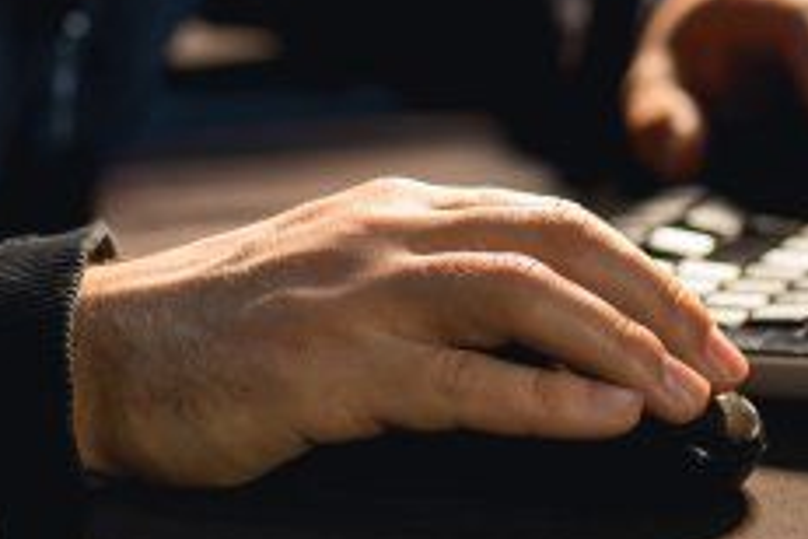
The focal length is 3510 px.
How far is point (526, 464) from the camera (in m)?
0.883
